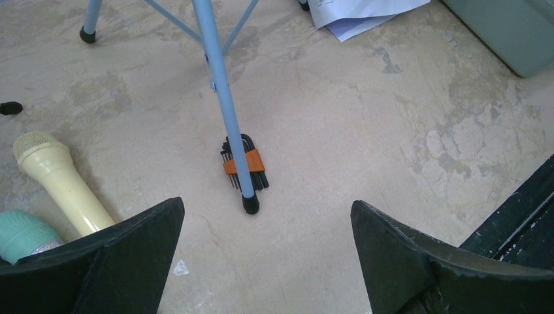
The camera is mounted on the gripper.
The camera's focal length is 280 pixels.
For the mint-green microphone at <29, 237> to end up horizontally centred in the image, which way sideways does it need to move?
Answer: right
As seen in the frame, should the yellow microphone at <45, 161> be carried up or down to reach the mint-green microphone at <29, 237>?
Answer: down
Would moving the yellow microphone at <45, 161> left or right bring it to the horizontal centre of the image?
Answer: right
